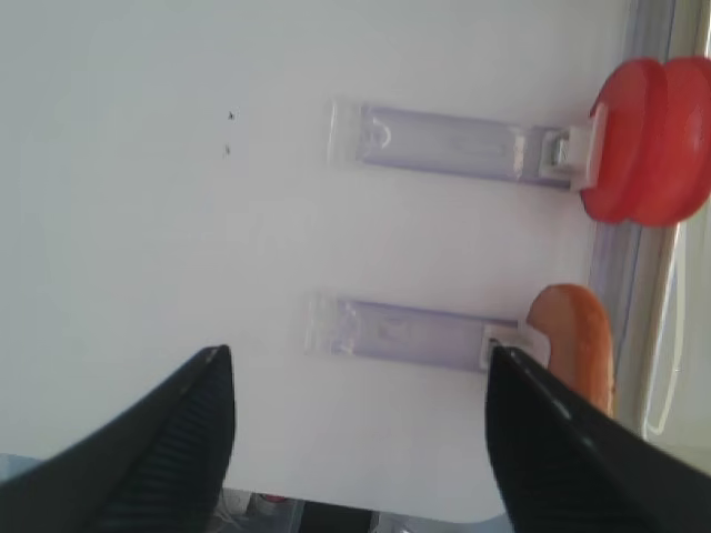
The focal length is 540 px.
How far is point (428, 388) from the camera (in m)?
0.334
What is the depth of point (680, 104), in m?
0.247
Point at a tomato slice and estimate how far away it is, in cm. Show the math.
Position in the image: (633, 93)
Edges: (614, 221), (634, 60)
Span in the image = √((634 - 614)² + (221 - 60)²) = 162 px
True span ≈ 7.8 cm
Depth = focal length · true span / span in the image = 540 · 7.8 / 162 = 26.0 cm
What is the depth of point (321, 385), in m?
0.336
